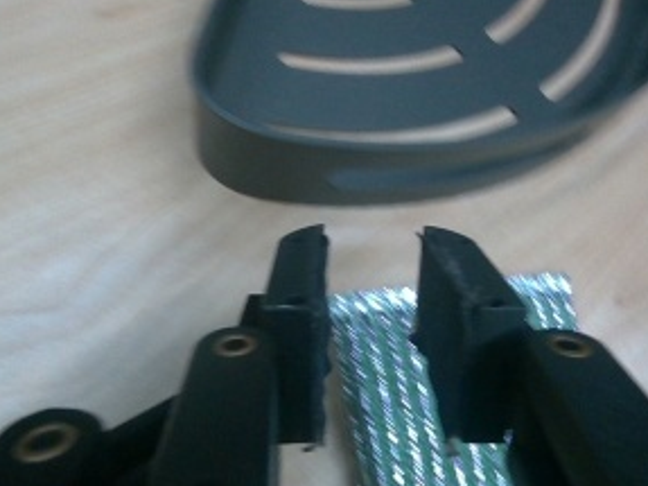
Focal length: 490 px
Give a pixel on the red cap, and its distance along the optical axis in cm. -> not in frame
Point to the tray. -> <436, 107>
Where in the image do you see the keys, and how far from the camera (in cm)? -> not in the image
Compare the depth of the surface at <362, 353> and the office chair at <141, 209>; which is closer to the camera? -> office chair not visible
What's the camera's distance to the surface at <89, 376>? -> 15.0 cm
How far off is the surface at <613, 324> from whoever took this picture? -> 18.8 cm
